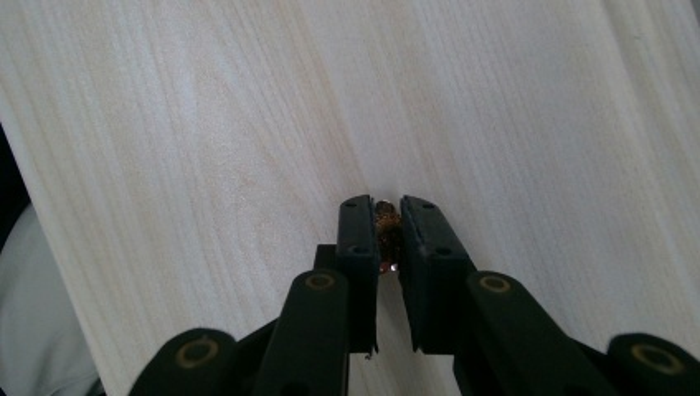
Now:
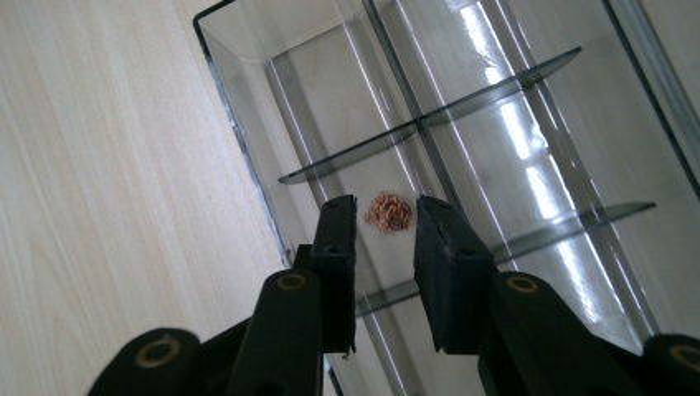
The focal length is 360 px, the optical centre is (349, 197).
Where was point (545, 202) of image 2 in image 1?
out of view
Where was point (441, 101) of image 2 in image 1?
out of view
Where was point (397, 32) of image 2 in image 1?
out of view
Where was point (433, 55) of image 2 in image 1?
out of view
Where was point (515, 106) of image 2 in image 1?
out of view
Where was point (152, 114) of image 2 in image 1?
out of view
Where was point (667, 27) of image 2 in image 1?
out of view
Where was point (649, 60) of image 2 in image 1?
out of view
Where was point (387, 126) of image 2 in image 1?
out of view
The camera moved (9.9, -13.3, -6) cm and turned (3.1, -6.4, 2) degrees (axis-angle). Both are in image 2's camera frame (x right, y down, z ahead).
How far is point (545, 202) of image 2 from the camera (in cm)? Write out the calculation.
Same point in image 1: out of view, so can't triangulate
Depth by eye ≈ 14.8 cm
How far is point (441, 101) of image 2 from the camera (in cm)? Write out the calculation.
Same point in image 1: out of view, so can't triangulate
Depth by eye ≈ 15.5 cm
